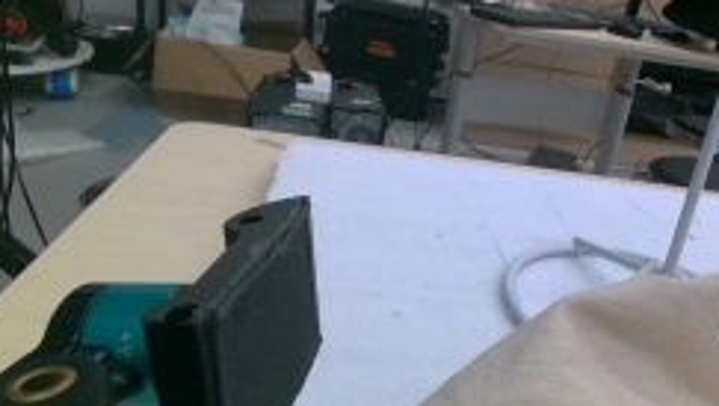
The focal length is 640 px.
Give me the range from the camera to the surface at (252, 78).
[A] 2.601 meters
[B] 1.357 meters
A
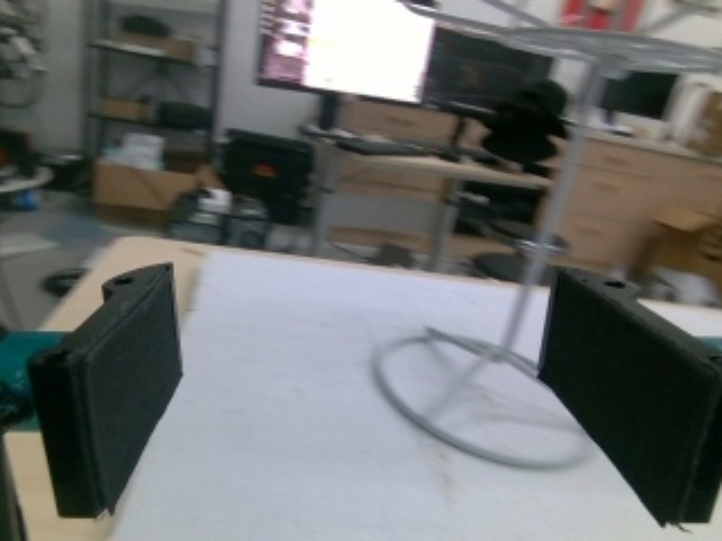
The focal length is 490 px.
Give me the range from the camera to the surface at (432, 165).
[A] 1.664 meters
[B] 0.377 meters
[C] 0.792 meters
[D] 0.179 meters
A
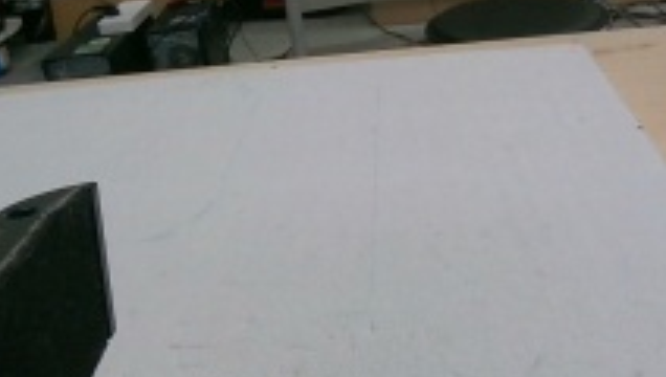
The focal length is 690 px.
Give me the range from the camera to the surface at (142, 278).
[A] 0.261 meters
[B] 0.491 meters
A
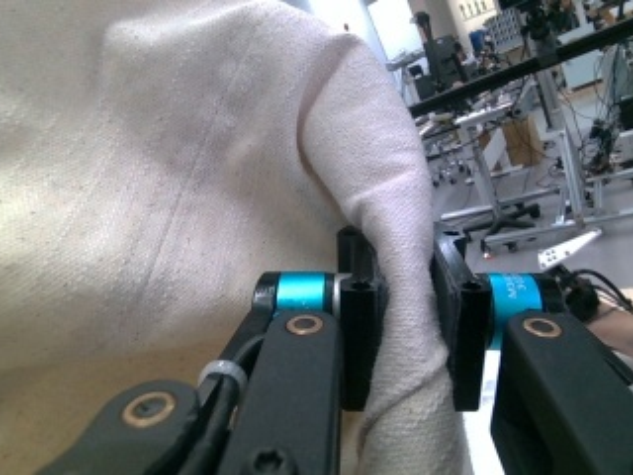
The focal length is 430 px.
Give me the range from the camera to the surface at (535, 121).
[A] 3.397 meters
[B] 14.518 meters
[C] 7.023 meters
A
